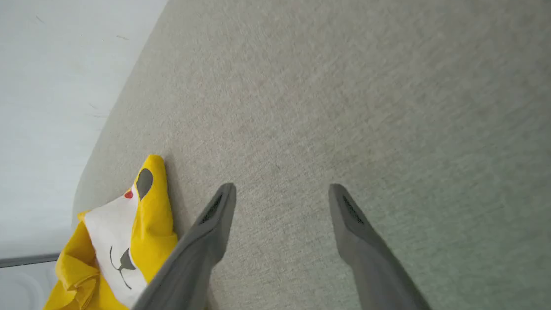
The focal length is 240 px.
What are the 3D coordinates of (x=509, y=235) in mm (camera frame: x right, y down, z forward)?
(90, 31, 87)

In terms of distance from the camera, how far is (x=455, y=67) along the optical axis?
4.19 inches

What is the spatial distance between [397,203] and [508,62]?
74 mm

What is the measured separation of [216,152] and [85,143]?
73.6 cm

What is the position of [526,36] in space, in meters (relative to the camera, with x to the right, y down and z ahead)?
(0.100, -0.047, 0.090)

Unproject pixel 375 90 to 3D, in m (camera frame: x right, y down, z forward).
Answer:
(0.053, -0.034, 0.128)

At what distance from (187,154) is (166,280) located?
176 mm

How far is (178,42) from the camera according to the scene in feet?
0.970

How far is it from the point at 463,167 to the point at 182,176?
0.695 feet

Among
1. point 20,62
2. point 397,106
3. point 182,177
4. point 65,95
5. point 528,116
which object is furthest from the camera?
point 65,95

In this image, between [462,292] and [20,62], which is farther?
[20,62]

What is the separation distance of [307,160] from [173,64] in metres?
0.225

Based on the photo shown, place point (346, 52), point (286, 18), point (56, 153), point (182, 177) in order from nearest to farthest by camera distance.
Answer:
1. point (346, 52)
2. point (286, 18)
3. point (182, 177)
4. point (56, 153)

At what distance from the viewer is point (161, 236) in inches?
8.48

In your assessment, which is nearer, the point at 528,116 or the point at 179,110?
the point at 528,116

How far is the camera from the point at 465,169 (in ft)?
0.326

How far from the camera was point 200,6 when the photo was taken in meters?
0.276

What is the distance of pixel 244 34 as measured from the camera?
0.206 meters

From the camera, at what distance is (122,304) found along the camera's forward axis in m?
0.244

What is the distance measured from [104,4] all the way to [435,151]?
22.12 inches

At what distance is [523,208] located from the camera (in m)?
0.085

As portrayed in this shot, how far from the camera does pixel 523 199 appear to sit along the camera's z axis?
86 millimetres
